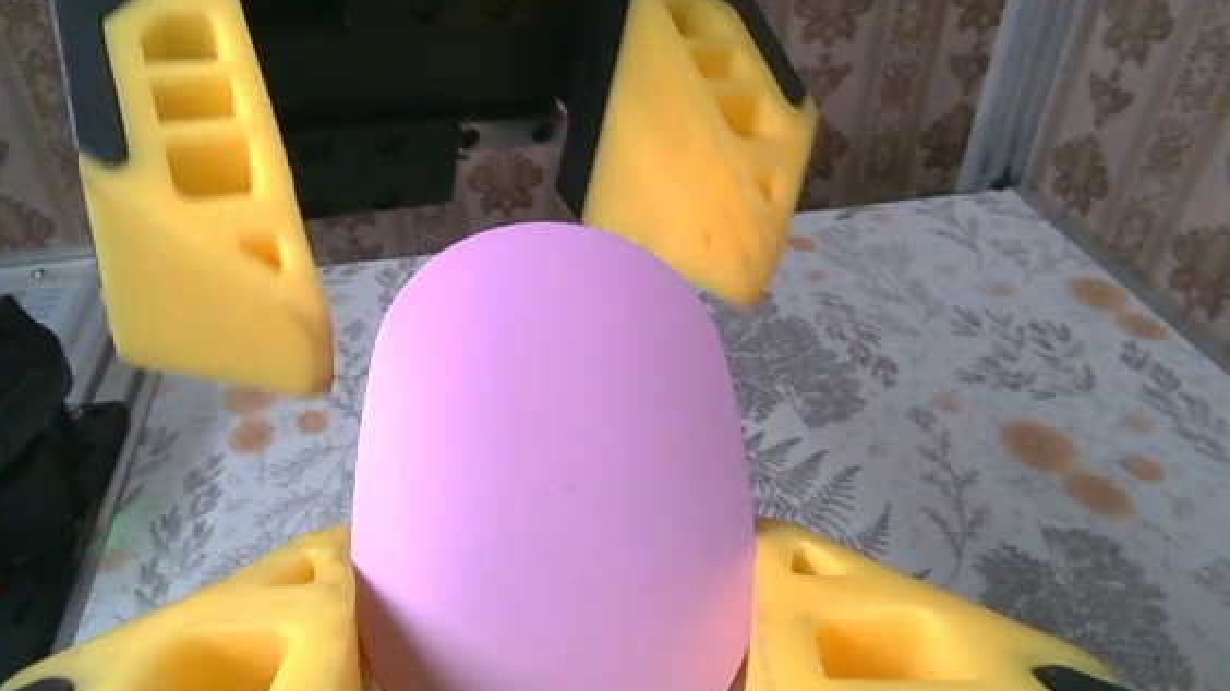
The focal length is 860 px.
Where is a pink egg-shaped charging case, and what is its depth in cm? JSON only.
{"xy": [555, 519], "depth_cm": 7.9}
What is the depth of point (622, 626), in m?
0.07
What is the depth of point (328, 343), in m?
0.11
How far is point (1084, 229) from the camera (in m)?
0.70
